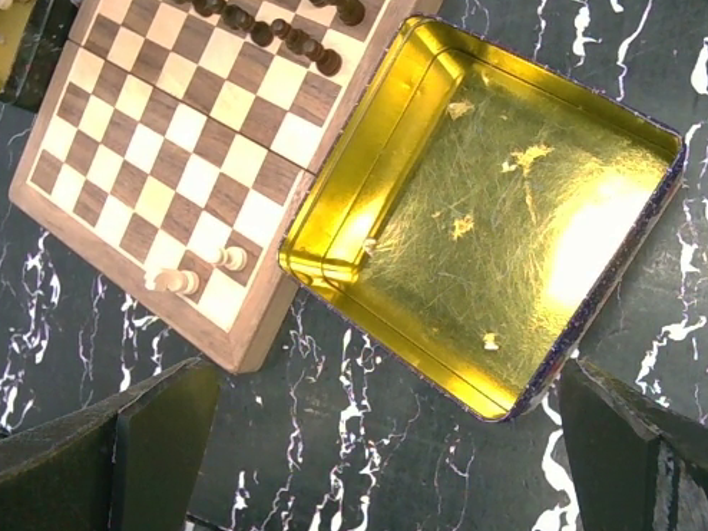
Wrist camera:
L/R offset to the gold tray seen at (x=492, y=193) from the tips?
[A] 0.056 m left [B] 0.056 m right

B

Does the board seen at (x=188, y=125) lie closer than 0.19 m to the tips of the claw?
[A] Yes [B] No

B

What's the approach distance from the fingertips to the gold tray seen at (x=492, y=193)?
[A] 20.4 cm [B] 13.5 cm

A

